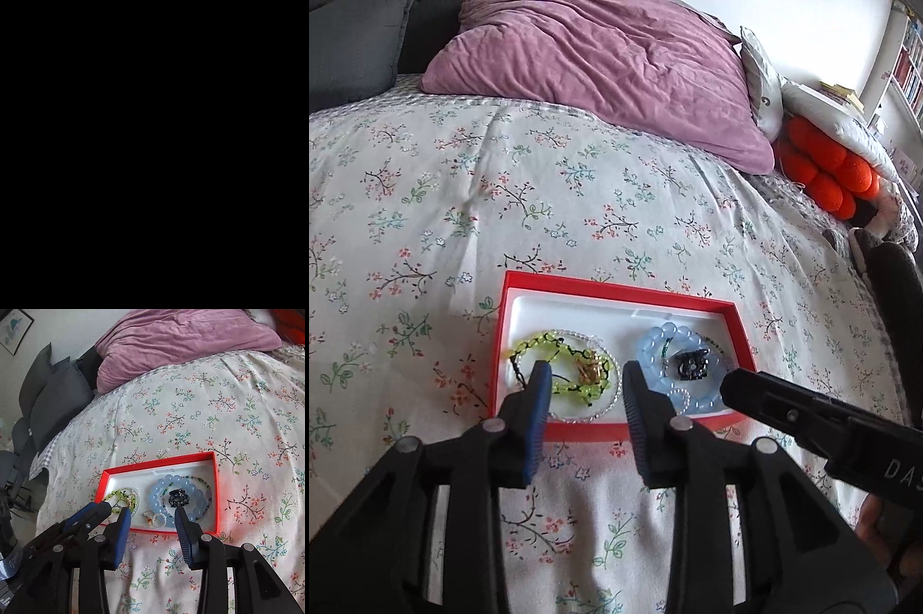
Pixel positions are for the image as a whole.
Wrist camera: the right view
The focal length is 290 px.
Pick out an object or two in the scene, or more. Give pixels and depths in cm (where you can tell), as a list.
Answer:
- purple pillow [598,62]: 41.0 cm
- red jewelry box [621,430]
- floral bedspread [409,213]: 22.0 cm
- orange cushion [829,175]

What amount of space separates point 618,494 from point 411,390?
0.149 meters

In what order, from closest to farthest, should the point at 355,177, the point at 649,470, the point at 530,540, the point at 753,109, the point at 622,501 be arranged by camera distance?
1. the point at 649,470
2. the point at 530,540
3. the point at 622,501
4. the point at 355,177
5. the point at 753,109

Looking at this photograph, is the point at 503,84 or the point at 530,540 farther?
the point at 503,84

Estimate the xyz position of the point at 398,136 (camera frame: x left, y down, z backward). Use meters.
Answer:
(0.263, -0.212, -0.237)

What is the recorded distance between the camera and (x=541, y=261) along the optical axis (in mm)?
243

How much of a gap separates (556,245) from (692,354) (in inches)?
6.10

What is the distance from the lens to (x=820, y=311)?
0.378 m

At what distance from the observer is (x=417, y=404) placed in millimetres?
142

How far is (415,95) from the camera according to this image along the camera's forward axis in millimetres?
341

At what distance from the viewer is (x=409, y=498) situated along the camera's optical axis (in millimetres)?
42

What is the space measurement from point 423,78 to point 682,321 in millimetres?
598

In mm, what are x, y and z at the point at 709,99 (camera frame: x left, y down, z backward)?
(-226, -457, -505)

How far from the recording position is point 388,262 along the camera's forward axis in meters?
0.182

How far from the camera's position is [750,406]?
0.375 feet

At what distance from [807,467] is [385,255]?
441 mm

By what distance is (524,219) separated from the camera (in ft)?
0.853

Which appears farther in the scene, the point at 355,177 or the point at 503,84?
the point at 503,84
